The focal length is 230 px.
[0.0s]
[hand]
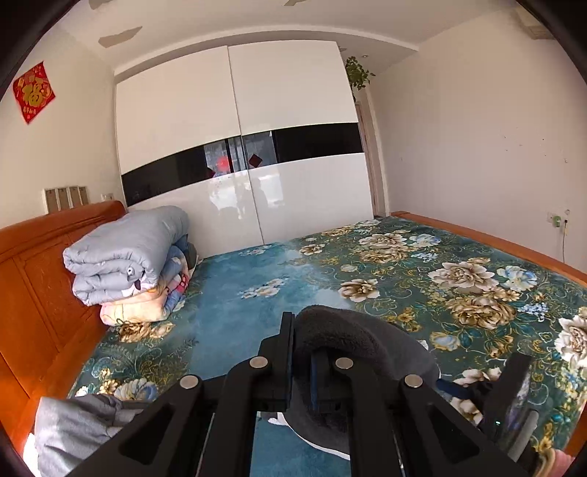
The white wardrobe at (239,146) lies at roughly 5 ft from the camera.
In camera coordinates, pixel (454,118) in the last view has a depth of 5 ft.
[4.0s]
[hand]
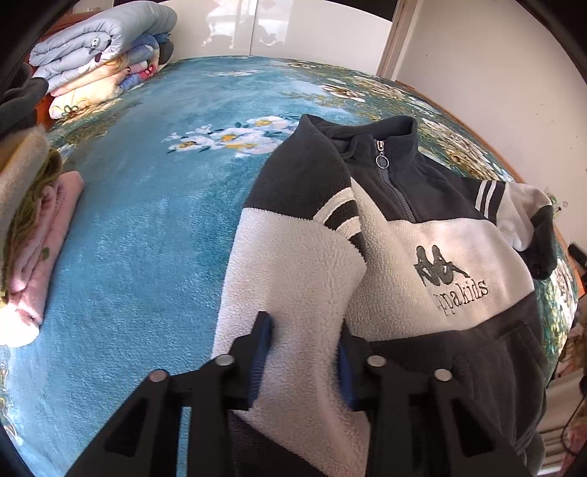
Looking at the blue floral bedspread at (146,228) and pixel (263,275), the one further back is the blue floral bedspread at (146,228).
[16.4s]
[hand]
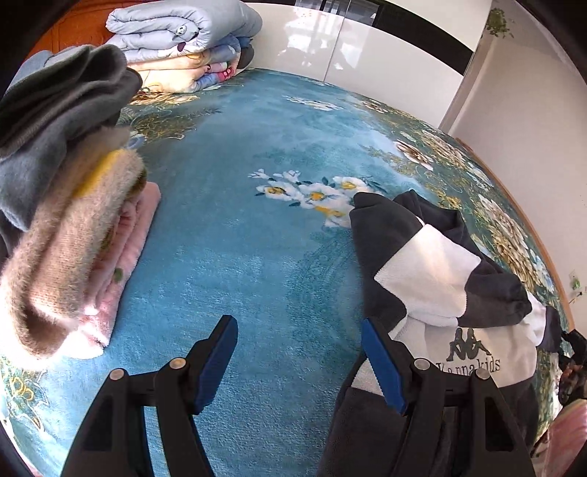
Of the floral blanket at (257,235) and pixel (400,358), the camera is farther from the floral blanket at (257,235).
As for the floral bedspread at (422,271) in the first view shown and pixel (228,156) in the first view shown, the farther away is pixel (228,156) in the first view shown.
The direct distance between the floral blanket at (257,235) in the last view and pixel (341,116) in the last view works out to 2 ft.
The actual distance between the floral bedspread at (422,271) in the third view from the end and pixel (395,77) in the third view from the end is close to 9 ft.
